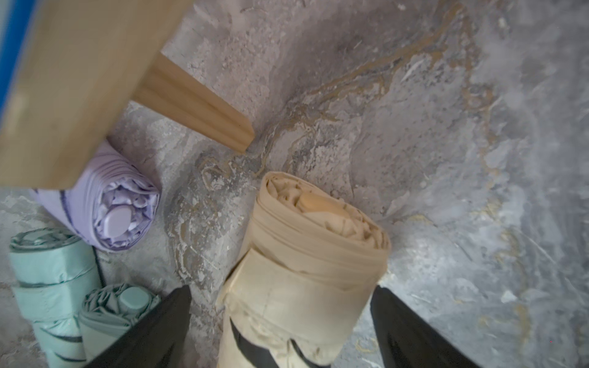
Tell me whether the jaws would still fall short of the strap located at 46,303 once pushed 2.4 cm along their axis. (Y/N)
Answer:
Y
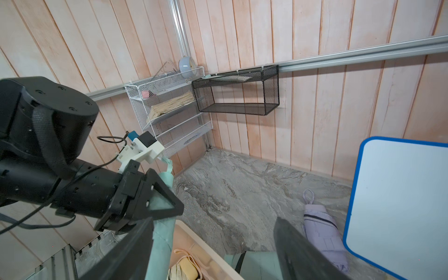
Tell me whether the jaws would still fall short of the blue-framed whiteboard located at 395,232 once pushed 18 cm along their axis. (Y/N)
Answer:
N
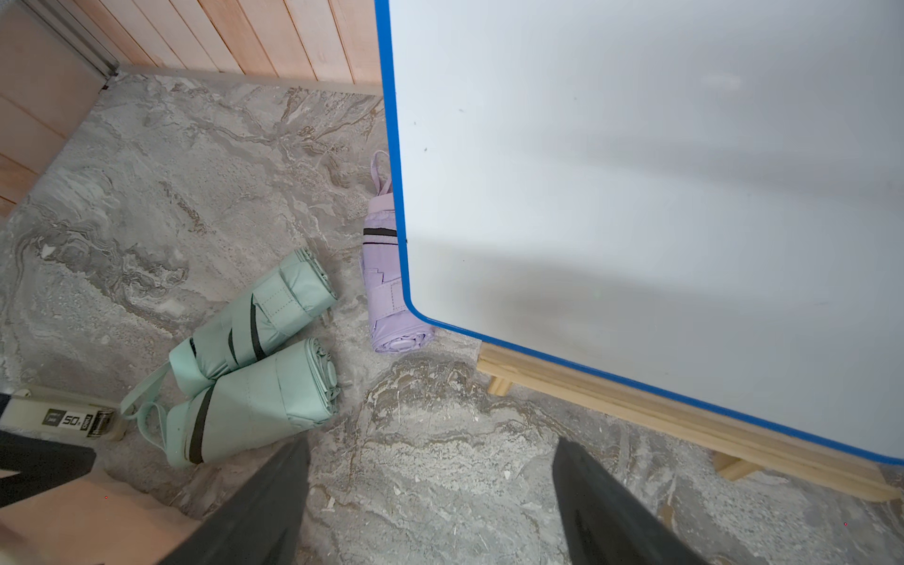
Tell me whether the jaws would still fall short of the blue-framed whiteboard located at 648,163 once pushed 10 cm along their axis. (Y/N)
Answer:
N
